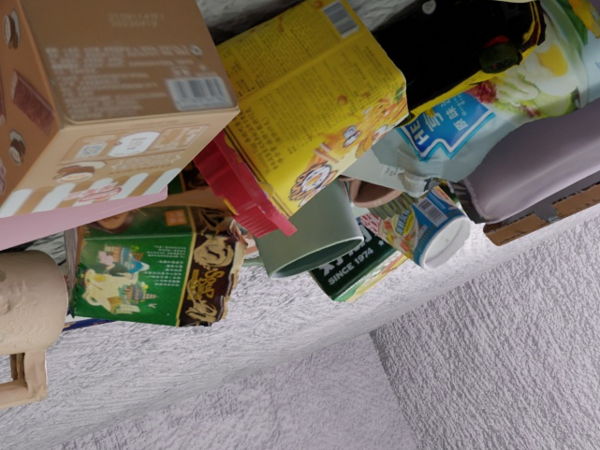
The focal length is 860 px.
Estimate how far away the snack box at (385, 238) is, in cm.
101.6
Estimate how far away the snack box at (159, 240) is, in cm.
59.6
